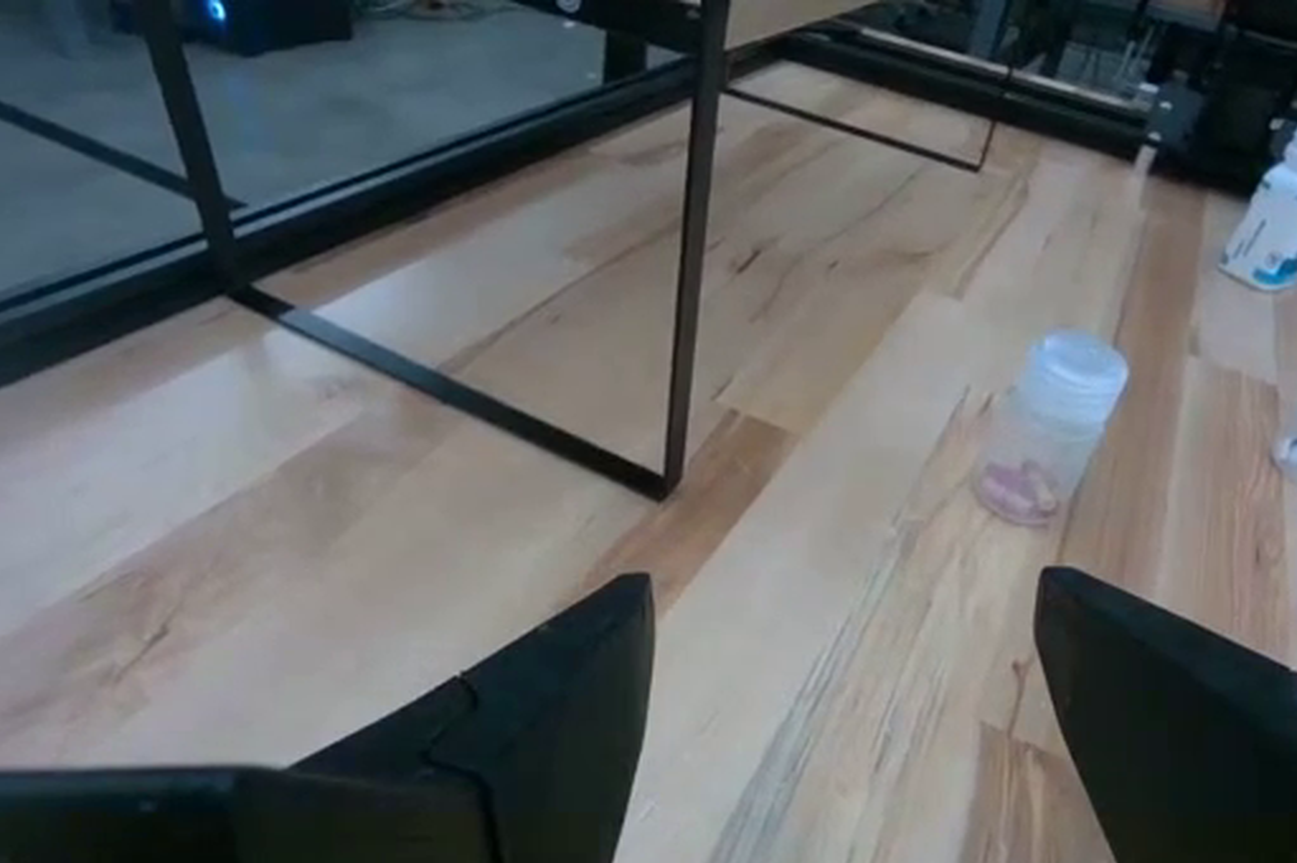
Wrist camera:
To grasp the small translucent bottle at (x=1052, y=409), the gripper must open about 3.5 centimeters.
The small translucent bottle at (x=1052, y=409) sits 26.3 centimeters from the camera.
